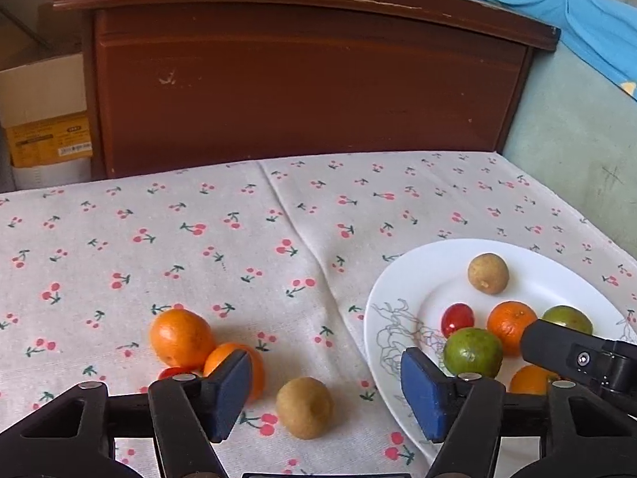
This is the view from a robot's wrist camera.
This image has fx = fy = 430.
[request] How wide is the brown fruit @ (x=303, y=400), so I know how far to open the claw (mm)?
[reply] 25
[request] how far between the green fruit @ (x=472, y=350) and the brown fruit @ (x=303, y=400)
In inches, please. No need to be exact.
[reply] 3
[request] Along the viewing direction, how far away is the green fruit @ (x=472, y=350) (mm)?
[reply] 201
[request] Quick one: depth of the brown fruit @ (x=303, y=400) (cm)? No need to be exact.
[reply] 18
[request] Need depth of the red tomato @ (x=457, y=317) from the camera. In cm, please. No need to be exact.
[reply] 24
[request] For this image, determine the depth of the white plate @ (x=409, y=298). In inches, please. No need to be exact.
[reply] 10
